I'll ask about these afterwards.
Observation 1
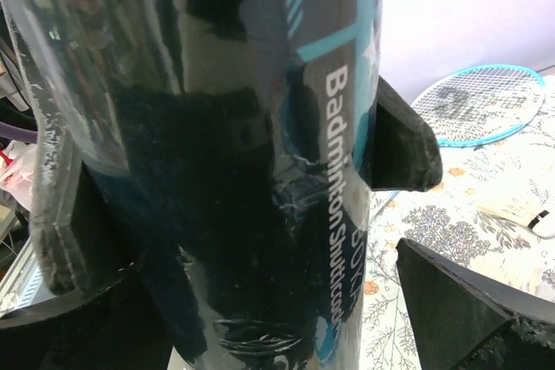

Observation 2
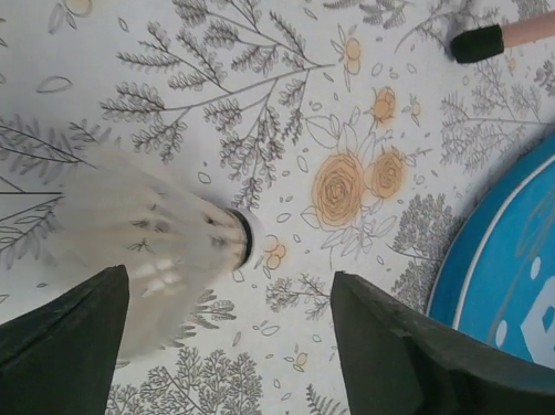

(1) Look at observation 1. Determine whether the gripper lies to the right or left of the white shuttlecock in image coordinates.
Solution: left
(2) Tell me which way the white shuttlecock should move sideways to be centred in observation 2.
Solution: right
